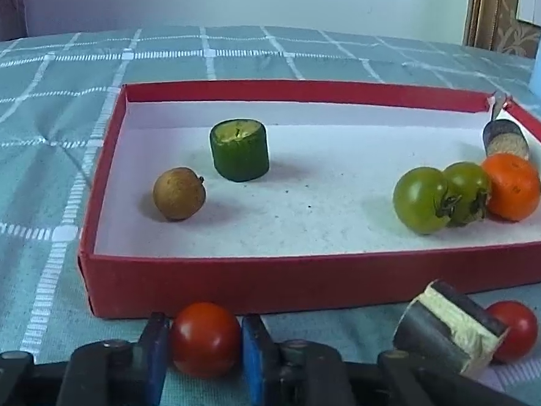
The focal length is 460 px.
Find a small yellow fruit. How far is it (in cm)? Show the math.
Location: (178, 191)
Edge pixels: (174, 168), (183, 219)
Size in pixels = √((183 - 174)² + (219 - 168)²) = 52 px
Physical size ≈ 2.6 cm
Depth = focal length × physical size / size in pixels = 460 × 2.6 / 52 = 23.0 cm
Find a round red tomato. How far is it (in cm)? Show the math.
Location: (205, 334)
Edge pixels: (205, 302), (205, 378)
Size in pixels = 378 - 302 = 76 px
Physical size ≈ 2.5 cm
Depth = focal length × physical size / size in pixels = 460 × 2.5 / 76 = 15.1 cm
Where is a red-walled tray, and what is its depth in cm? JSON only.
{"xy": [310, 235], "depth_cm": 22.3}
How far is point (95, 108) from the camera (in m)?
0.361
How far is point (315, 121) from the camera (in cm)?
32.9
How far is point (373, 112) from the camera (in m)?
0.330
